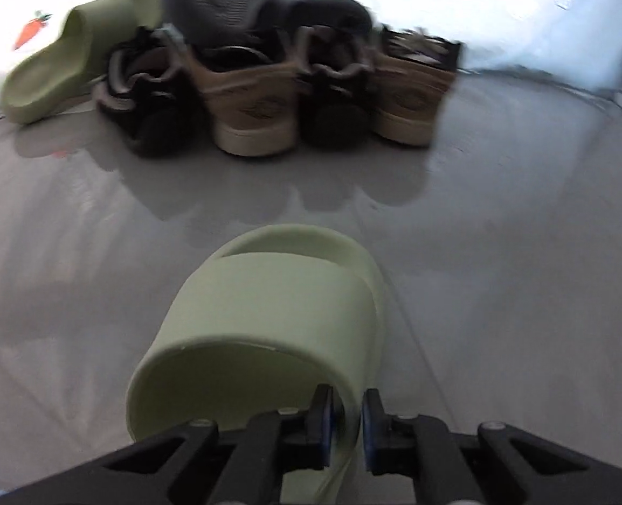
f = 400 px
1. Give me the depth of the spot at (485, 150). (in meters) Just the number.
0.406
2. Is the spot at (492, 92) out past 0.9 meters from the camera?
no
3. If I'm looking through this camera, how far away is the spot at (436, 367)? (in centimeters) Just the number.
21.6
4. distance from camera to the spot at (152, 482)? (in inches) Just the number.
2.5
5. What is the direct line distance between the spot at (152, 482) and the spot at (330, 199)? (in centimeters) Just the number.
27.1
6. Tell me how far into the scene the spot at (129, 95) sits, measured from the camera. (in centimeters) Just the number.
30.4
